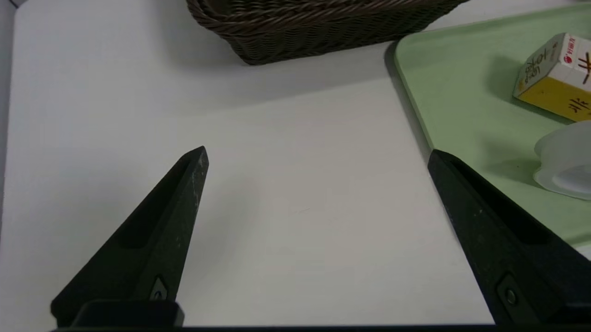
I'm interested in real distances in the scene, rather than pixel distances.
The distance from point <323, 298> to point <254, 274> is 6.5 cm.
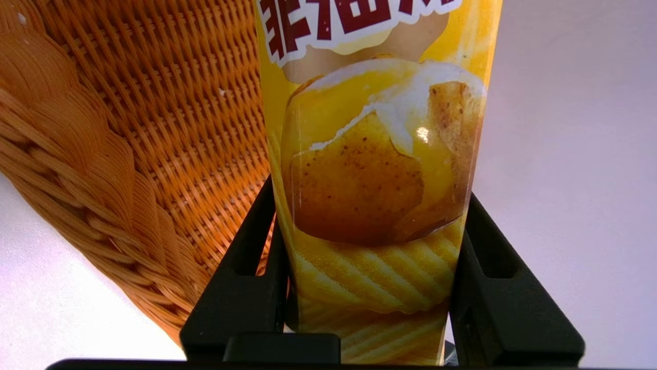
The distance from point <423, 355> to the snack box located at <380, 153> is 6.5 cm.
